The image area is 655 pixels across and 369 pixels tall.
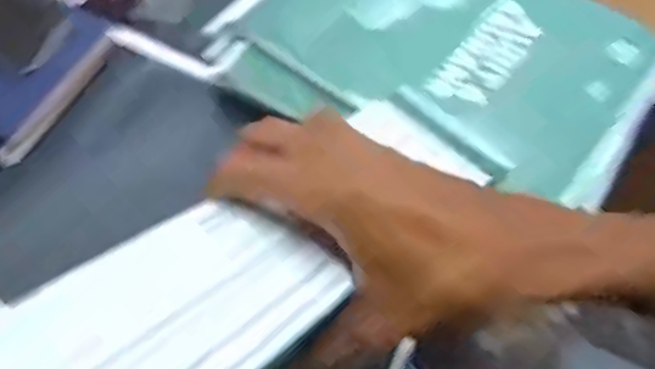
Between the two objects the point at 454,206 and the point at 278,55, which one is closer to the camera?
the point at 454,206

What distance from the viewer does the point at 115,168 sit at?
579mm

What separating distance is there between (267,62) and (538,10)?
9.47 inches

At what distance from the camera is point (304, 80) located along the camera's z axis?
587 mm

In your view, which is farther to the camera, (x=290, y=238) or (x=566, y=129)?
(x=566, y=129)

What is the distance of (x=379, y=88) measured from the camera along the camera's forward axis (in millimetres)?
581

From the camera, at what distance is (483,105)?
0.59 meters

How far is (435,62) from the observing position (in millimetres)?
595

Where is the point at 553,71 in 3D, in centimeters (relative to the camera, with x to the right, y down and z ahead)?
(18.5, -9.6, 60.8)

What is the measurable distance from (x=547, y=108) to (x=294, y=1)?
0.23m

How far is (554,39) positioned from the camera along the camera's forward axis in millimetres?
618

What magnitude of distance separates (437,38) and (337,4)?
0.10 meters

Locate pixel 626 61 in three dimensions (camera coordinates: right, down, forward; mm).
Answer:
(244, -104, 615)

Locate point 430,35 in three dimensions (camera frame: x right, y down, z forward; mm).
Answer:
(86, -128, 604)

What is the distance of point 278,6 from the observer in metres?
0.62

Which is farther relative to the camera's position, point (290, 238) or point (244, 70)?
point (244, 70)

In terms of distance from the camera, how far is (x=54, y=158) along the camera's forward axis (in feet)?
1.84

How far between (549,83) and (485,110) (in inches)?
2.39

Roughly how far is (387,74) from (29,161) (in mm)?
313

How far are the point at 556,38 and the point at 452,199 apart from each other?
371 millimetres

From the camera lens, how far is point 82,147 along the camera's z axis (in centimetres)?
56.8
